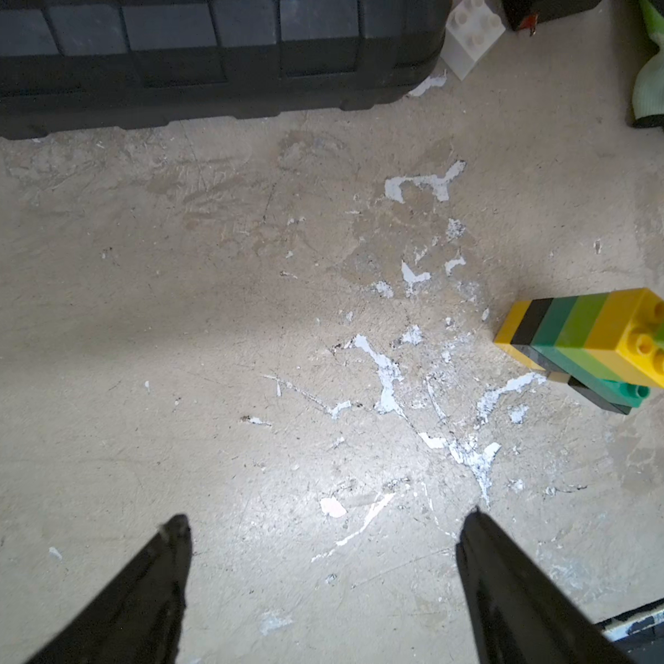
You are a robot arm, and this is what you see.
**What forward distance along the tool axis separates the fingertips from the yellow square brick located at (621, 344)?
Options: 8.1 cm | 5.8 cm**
8.1 cm

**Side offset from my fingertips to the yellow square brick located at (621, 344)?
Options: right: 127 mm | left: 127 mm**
right: 127 mm

